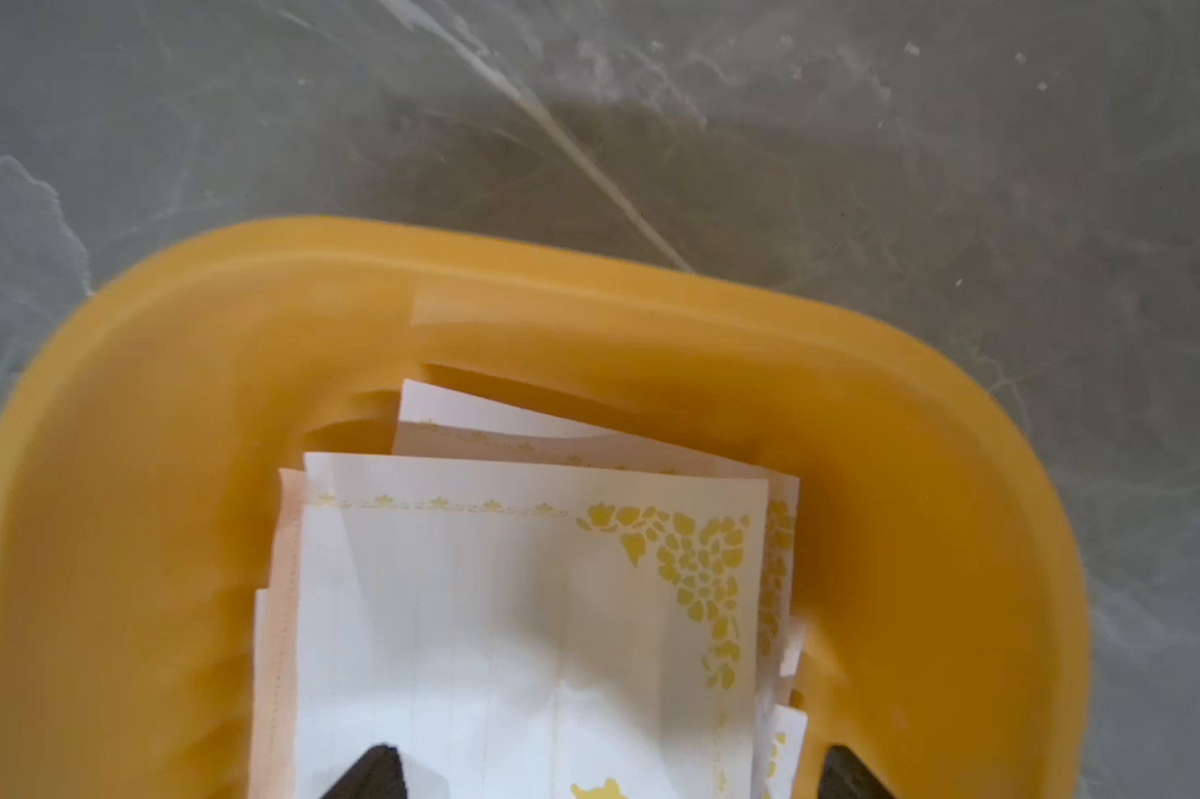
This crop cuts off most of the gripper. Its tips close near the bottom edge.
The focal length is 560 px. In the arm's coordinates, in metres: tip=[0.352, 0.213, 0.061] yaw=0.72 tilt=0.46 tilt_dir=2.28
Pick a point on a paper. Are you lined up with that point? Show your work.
Paper: pixel (528, 627)
Where the gripper would land: (601, 721)
Error right in the image ~ -0.015 m
Error up in the image ~ 0.018 m
Image right, in the arm's axes = (cos(yaw), sin(yaw)) = (cos(0.72), sin(0.72)) = (0.752, 0.659)
Image up, in the arm's axes = (-sin(yaw), cos(yaw)) = (-0.659, 0.752)
Move = error right * image right + error up * image up = -0.015 * (0.752, 0.659) + 0.018 * (-0.659, 0.752) = (-0.023, 0.004) m
New position = tip + move = (0.352, 0.213) + (-0.023, 0.004) = (0.329, 0.217) m
Distance to move = sqrt((-0.023)**2 + 0.004**2) = 0.023 m
Lined up (within 0.02 m)? 0.023 >= 0.02, so no
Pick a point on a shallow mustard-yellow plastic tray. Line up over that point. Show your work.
Shallow mustard-yellow plastic tray: pixel (87, 523)
Where the gripper would land: (601, 721)
Error right in the image ~ -0.087 m
Error up in the image ~ 0.039 m
Image right, in the arm's axes = (cos(yaw), sin(yaw)) = (cos(0.72), sin(0.72)) = (0.752, 0.659)
Image up, in the arm's axes = (-sin(yaw), cos(yaw)) = (-0.659, 0.752)
Move = error right * image right + error up * image up = -0.087 * (0.752, 0.659) + 0.039 * (-0.659, 0.752) = (-0.091, -0.028) m
New position = tip + move = (0.352, 0.213) + (-0.091, -0.028) = (0.261, 0.185) m
Distance to move = sqrt((-0.091)**2 + (-0.028)**2) = 0.095 m
Lined up before the move (within 0.02 m)? 0.095 >= 0.02, so no
